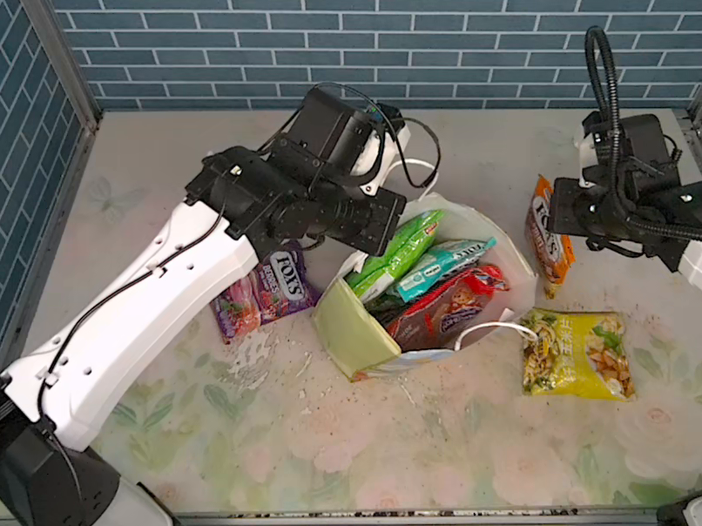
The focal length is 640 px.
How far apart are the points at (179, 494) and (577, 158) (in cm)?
84.4
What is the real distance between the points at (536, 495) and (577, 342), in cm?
21.2
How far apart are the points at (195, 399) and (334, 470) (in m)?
0.22
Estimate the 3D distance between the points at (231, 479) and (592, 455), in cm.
47.2
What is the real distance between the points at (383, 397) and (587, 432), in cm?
27.8
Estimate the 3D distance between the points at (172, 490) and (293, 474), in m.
0.15
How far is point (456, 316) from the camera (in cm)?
86.4
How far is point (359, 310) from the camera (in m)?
0.69
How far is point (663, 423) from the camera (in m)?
0.87
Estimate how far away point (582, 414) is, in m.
0.88
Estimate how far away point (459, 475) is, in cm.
82.8
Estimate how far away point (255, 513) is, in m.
0.81
